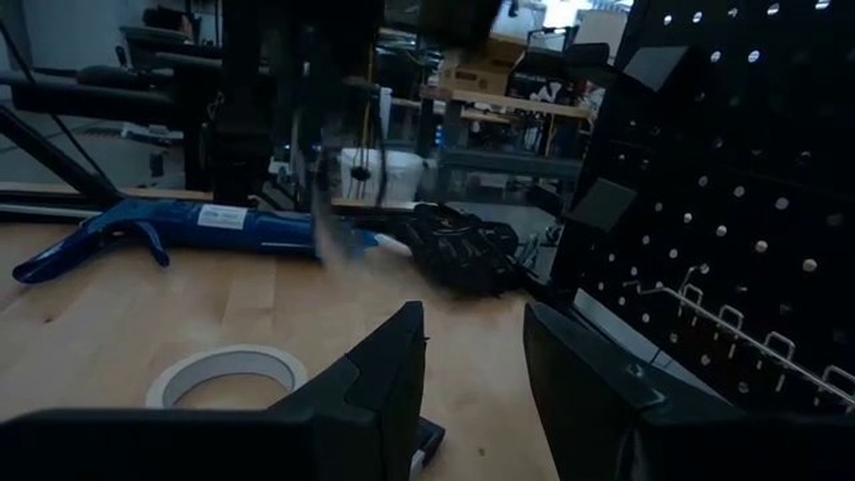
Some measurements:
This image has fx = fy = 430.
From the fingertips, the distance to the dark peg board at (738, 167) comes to 31.7 cm.
